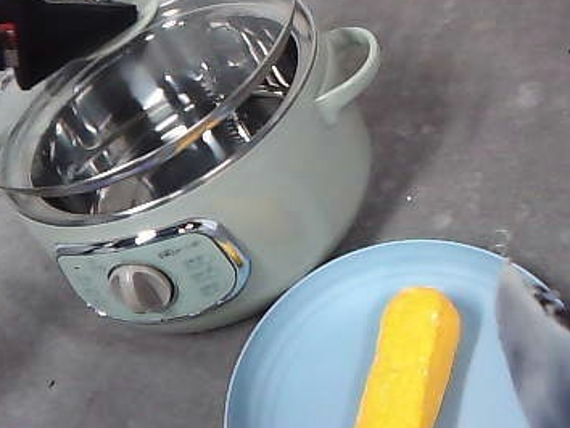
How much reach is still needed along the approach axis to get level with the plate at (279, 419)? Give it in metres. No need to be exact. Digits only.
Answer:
0.23
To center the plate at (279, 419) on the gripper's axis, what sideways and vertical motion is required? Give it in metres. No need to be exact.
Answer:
0.02 right / 0.23 down
